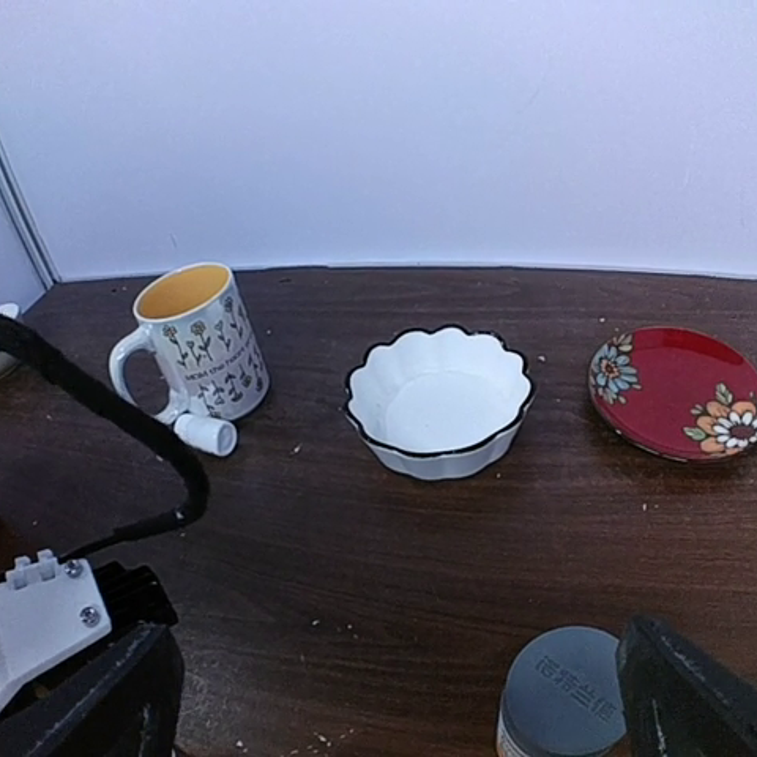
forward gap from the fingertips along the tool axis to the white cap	29.4 centimeters
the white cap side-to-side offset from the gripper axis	left: 14.7 centimeters
